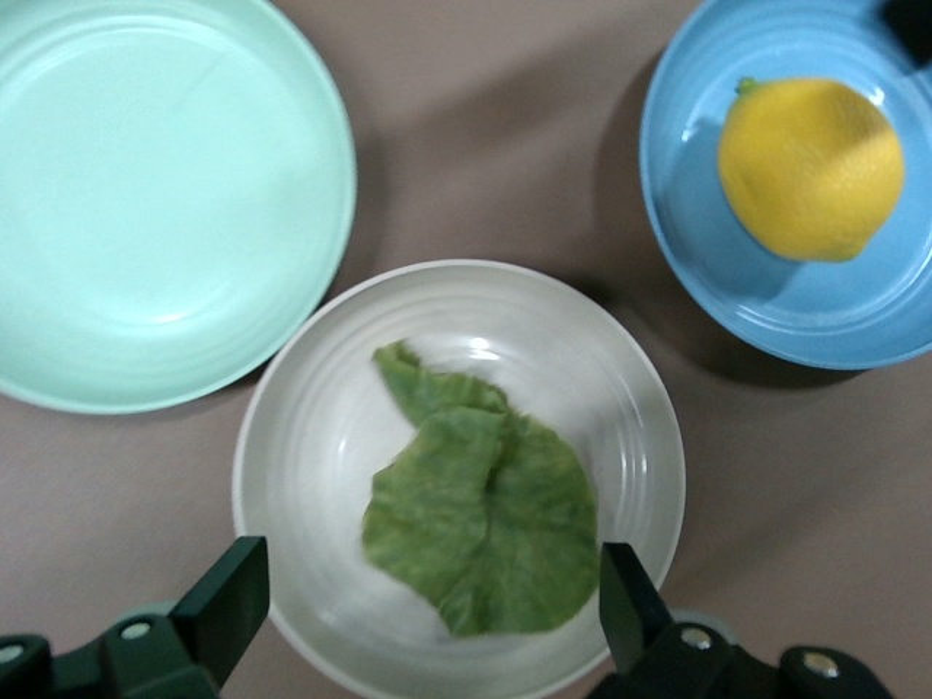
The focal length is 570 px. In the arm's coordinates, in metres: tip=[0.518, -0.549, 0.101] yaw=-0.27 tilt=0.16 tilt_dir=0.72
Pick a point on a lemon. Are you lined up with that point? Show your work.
Lemon: at (810, 156)
Spot straight below the gripper: (430, 504)
Offset right in the picture ≈ 0.149 m
Offset up in the picture ≈ 0.140 m
Picture right, in the arm's axes = (cos(yaw), sin(yaw)) = (cos(-0.27), sin(-0.27)) = (0.964, -0.267)
Picture up, in the arm's axes = (-sin(yaw), cos(yaw)) = (0.267, 0.964)
Move = offset right * picture right + offset up * picture up = 0.149 * (0.964, -0.267) + 0.140 * (0.267, 0.964) = (0.181, 0.095) m
Goal = tip + move = (0.518, -0.549) + (0.181, 0.095) = (0.699, -0.454) m
Distance to move = sqrt(0.181^2 + 0.095^2) = 0.204 m
Lined up (within 0.02 m)? 0.204 >= 0.02, so no
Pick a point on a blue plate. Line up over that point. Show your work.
Blue plate: at (859, 313)
Spot straight below the gripper: (430, 504)
Offset right in the picture ≈ 0.209 m
Offset up in the picture ≈ 0.084 m
Picture right, in the arm's axes = (cos(yaw), sin(yaw)) = (cos(-0.27), sin(-0.27)) = (0.964, -0.267)
Picture up, in the arm's axes = (-sin(yaw), cos(yaw)) = (0.267, 0.964)
Move = offset right * picture right + offset up * picture up = 0.209 * (0.964, -0.267) + 0.084 * (0.267, 0.964) = (0.224, 0.025) m
Goal = tip + move = (0.518, -0.549) + (0.224, 0.025) = (0.742, -0.524) m
Distance to move = sqrt(0.224^2 + 0.025^2) = 0.225 m
Lined up before moving (within 0.02 m)? 0.225 >= 0.02, so no
